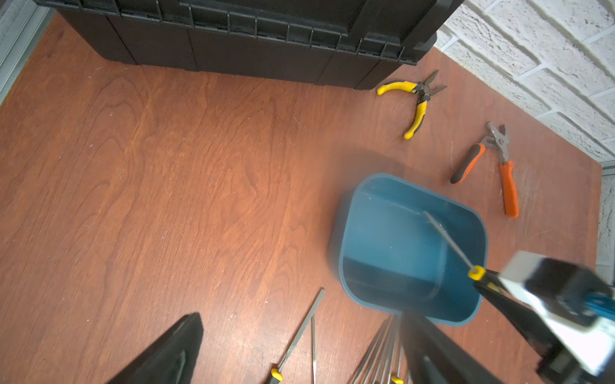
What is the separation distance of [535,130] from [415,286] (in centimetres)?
48.2

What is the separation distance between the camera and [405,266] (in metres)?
0.363

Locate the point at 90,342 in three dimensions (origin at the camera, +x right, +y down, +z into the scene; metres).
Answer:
(-0.241, 0.154, 0.244)

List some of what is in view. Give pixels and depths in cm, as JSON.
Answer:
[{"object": "toolbox", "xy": [233, 33], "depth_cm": 21.5}]

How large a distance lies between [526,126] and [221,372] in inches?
29.71

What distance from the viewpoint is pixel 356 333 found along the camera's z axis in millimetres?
333

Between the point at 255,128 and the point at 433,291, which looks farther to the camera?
the point at 433,291

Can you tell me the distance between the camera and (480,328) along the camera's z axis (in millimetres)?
403

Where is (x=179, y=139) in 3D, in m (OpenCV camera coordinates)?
(-0.164, -0.073, 0.287)

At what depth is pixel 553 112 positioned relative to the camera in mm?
506

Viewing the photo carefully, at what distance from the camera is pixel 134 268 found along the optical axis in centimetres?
26.1

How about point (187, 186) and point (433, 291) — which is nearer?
point (187, 186)

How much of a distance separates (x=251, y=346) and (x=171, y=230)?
7.04 inches

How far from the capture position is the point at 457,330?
0.386 meters

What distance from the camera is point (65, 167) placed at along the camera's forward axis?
9.87 inches

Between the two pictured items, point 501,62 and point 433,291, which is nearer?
point 433,291

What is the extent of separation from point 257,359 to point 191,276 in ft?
0.451

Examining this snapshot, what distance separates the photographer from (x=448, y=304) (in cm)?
34.7
